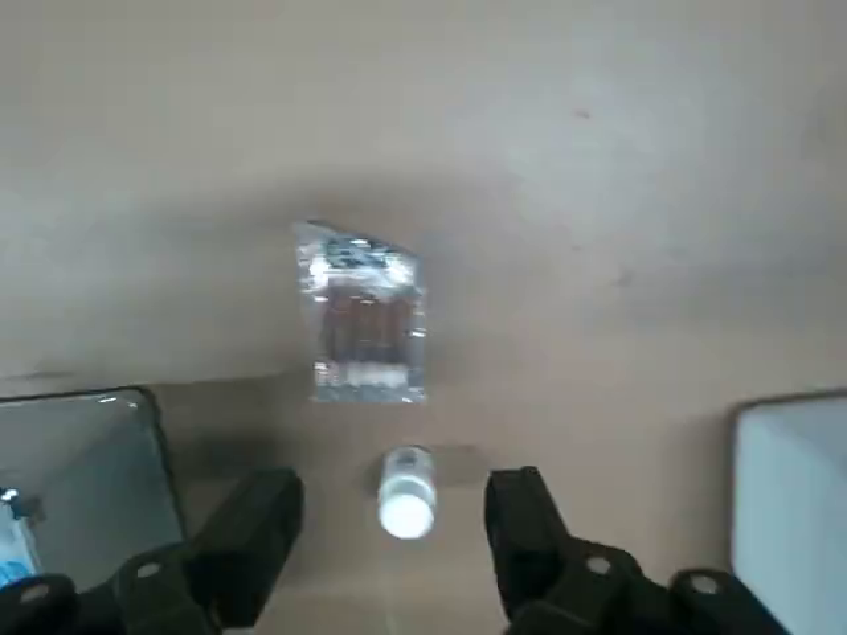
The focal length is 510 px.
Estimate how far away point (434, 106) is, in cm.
29.5
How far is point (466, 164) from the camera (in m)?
0.30
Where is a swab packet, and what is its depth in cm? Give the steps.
Position in the image: (359, 324)
Opposite edges: (359, 233), (365, 399)
Size in pixels = sqrt((365 - 359)^2 + (399 - 233)^2) = 166 px
Actual size ≈ 11.0 cm
Depth = focal length * actual size / size in pixels = 510 * 11.0 / 166 = 33.8 cm
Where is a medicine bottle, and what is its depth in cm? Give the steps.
Position in the image: (405, 492)
Opposite edges: (377, 492), (436, 492)
Size in pixels = 436 - 377 = 59 px
Actual size ≈ 3.6 cm
Depth = focal length * actual size / size in pixels = 510 * 3.6 / 59 = 31.1 cm
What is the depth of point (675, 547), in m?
0.37
